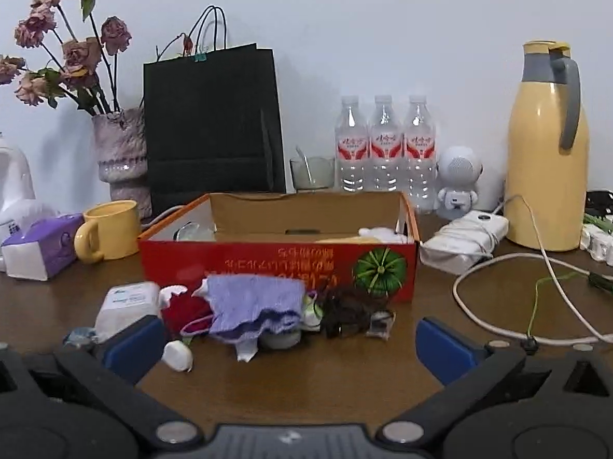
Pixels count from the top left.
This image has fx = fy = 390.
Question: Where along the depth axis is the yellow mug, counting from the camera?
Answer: 22.3in

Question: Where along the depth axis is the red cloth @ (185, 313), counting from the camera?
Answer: 14.6in

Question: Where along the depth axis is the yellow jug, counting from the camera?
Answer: 17.8in

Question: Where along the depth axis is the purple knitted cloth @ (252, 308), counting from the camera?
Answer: 12.2in

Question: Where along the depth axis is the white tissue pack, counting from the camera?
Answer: 13.7in

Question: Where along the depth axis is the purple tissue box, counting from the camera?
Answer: 19.4in

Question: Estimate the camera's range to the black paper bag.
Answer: 26.6in

